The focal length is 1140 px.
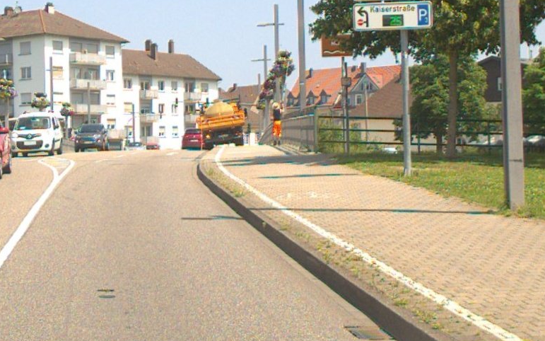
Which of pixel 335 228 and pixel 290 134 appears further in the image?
pixel 290 134

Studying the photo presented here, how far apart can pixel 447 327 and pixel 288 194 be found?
37.1ft

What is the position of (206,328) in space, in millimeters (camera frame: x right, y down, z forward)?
(-496, 1123, 8560)

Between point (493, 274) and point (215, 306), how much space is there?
255 centimetres

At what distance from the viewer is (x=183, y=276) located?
11.0 meters

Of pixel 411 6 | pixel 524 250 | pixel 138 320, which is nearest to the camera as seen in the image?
pixel 138 320

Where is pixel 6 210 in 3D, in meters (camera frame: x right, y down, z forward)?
(-4.21, 0.61, 17.80)

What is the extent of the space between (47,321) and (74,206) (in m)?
9.90

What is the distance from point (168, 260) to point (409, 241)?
260 centimetres

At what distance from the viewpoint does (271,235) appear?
15.0 m

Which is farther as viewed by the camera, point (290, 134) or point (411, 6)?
point (290, 134)

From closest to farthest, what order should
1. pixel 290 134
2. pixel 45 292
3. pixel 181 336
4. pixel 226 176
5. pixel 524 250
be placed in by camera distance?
pixel 181 336
pixel 45 292
pixel 524 250
pixel 226 176
pixel 290 134

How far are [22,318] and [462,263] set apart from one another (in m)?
4.29

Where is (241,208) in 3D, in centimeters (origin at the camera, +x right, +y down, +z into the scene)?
(-50, 57, 1804)

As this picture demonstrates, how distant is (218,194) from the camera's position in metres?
21.7

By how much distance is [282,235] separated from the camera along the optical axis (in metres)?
14.2

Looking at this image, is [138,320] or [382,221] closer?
[138,320]

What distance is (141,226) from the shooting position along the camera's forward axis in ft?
51.8

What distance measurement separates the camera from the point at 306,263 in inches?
490

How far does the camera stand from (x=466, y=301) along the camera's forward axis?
905cm

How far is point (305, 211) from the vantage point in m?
16.2

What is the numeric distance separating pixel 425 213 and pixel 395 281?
18.1ft

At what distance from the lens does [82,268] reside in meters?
11.7
